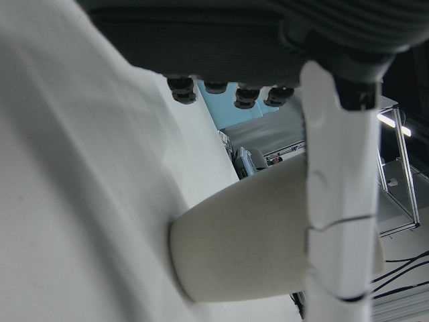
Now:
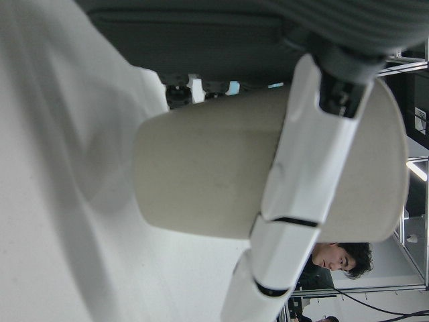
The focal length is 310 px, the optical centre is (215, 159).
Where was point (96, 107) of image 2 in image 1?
[141, 180]
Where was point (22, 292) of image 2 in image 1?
out of view
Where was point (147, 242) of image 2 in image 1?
hidden
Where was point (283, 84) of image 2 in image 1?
hidden
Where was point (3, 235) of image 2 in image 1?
out of view
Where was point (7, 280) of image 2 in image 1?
out of view
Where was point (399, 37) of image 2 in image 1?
on the gripper
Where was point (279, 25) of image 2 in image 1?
on the gripper
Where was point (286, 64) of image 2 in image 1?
on the gripper
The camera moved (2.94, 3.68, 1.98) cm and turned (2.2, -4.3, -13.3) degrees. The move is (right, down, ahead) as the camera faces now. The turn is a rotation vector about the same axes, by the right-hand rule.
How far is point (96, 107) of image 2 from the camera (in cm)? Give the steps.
In image 1: (141, 180)
Lens distortion: small
Without the rotation = (141, 180) rotated by (-2.2, 4.3, 13.3) degrees = (161, 177)
Disparity in y = 177 − 107 = 70 px
Pixels from centre = 177 − 159 = 18 px
Depth = (focal length × move down − pixels from centre × move ahead) ÷ disparity = (310 × 3.68 − 18 × 1.98) ÷ 70 = (1140.8 − 35.64) ÷ 70 = 1105.16 ÷ 70 = 15.8 cm
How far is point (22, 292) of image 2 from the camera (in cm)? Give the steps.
In image 1: out of view, so can't triangulate
Depth ≈ 10.3 cm
